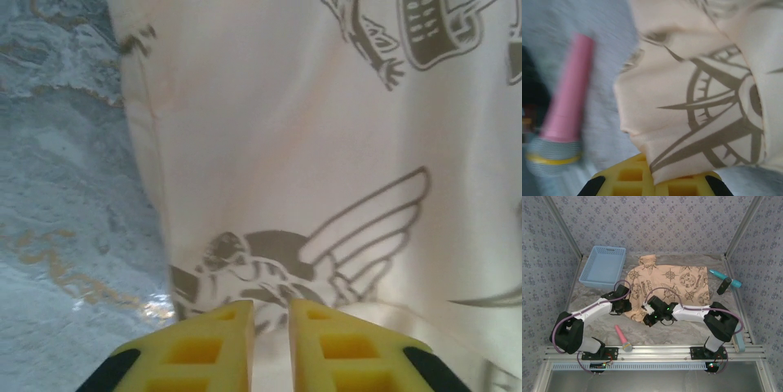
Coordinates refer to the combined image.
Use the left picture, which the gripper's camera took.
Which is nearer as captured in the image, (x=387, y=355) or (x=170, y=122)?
(x=387, y=355)

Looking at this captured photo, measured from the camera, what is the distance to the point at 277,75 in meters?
0.12

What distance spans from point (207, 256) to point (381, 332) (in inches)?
2.83

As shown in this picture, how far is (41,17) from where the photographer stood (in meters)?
0.10

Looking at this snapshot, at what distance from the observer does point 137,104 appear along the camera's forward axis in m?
0.11

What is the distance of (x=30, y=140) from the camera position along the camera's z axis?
4.28 inches

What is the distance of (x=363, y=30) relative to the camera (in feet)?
0.40

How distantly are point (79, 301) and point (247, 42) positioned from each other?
0.378 feet

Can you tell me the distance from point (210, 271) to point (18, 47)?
100 mm

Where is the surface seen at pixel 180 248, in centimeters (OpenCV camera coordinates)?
(-3.2, 2.0, 12.0)

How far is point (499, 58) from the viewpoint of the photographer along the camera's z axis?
0.13 m

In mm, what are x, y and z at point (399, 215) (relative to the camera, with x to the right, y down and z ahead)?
(56, 8, 132)

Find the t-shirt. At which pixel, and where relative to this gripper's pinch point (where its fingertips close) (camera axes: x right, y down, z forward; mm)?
[327, 163], offset (23, -48, 32)

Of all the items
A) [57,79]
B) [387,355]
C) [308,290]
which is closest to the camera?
[387,355]

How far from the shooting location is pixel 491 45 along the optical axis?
126 mm

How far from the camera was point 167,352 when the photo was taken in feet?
0.21

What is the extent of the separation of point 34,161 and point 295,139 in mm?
93

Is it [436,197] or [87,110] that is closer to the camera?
[87,110]
